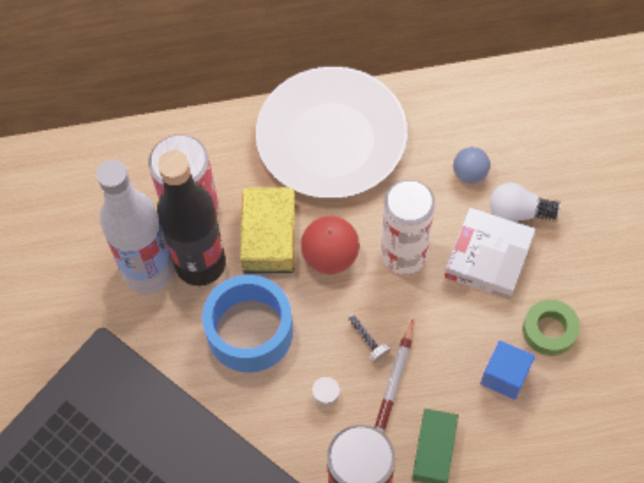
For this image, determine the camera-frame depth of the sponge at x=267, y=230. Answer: 4.4 feet
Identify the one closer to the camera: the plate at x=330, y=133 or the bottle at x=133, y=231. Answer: the bottle
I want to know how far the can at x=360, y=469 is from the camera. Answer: 3.7 feet
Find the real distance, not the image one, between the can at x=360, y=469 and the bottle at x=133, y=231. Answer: 1.1 feet
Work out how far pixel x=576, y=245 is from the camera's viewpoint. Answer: 4.4 feet
